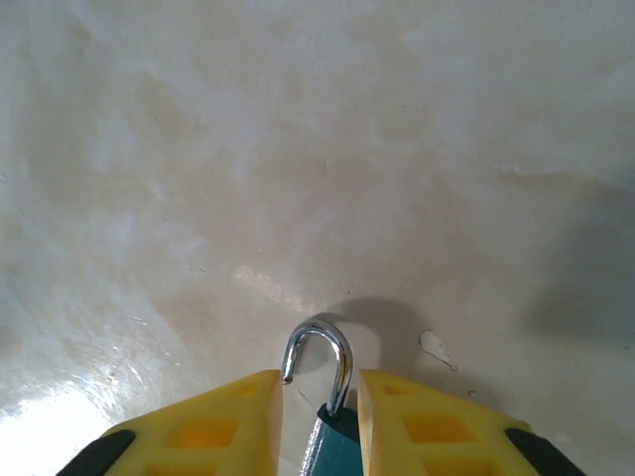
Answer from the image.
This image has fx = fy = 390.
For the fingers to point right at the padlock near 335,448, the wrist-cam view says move down.
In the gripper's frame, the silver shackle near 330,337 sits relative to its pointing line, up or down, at 0.2 cm up.
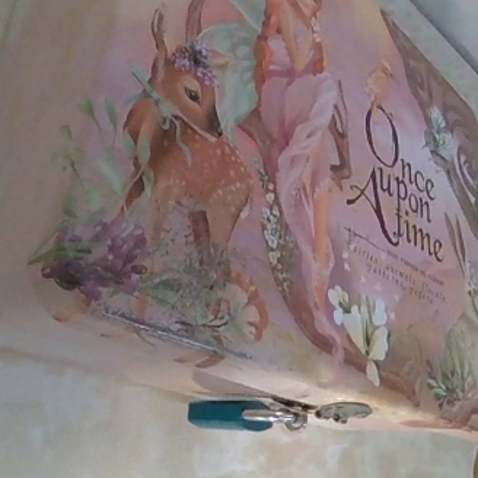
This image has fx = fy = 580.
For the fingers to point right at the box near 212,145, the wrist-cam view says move up.
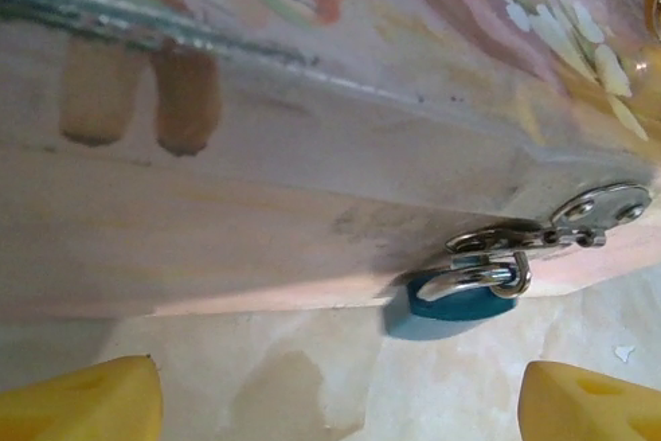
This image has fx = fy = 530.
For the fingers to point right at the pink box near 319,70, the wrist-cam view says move up.
